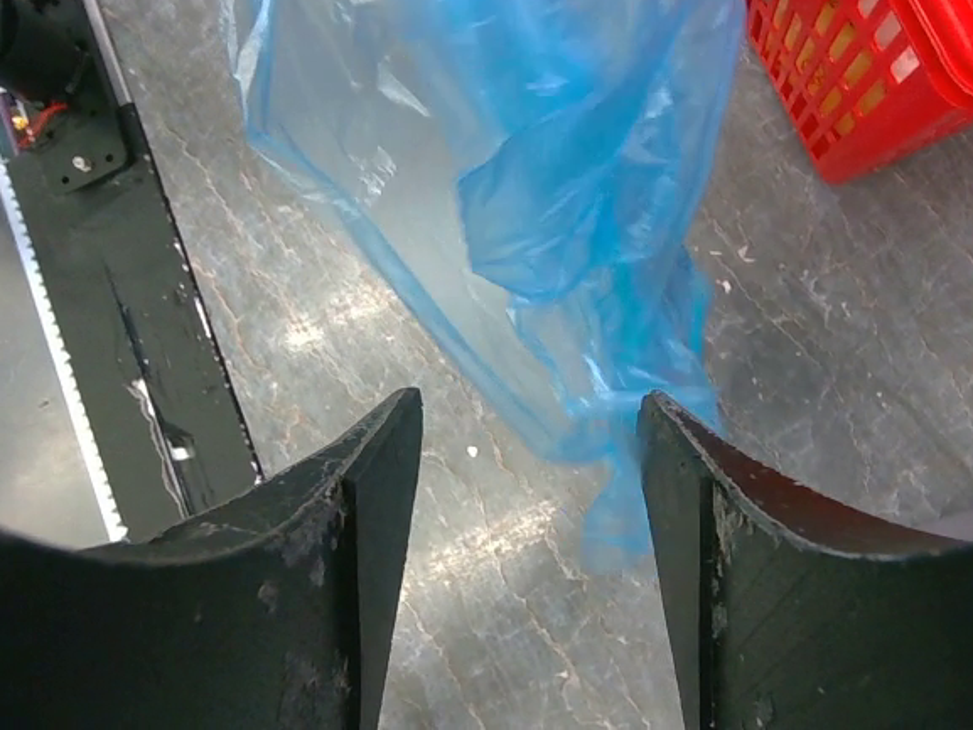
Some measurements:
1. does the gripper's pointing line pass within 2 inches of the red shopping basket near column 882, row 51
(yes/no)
No
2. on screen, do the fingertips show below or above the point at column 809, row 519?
Above
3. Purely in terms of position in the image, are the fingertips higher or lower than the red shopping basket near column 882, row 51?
Lower
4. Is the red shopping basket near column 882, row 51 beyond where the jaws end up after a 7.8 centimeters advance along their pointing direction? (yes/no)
Yes
